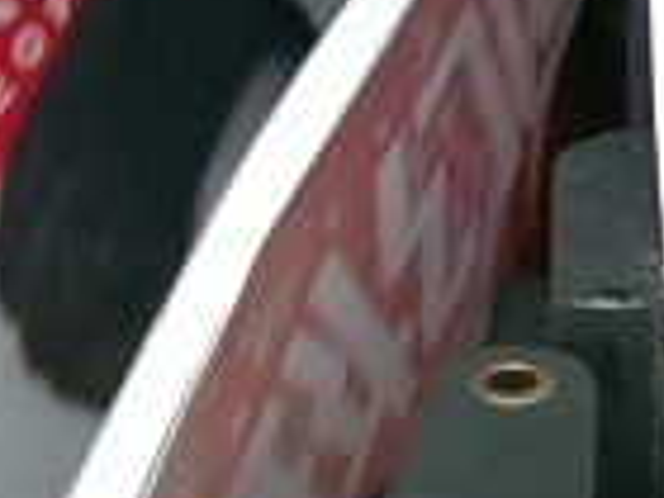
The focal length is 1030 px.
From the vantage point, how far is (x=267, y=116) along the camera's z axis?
0.818ft

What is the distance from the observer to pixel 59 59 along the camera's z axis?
202mm

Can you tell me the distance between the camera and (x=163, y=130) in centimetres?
22.5

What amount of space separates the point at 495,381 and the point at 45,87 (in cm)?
14.7

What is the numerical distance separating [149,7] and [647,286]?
0.16 metres

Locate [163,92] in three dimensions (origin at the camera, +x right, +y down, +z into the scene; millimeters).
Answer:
(-33, -33, 223)

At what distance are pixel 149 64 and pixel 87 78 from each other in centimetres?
1.5

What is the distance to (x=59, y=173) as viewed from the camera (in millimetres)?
206

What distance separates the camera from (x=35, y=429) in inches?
8.22

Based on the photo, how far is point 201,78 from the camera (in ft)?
0.76

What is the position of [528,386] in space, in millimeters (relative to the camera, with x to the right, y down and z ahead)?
(14, 10, 73)

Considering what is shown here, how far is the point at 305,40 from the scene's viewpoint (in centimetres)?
25.8

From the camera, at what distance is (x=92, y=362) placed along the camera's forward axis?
217mm

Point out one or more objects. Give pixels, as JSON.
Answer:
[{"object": "red cover", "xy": [372, 201]}]
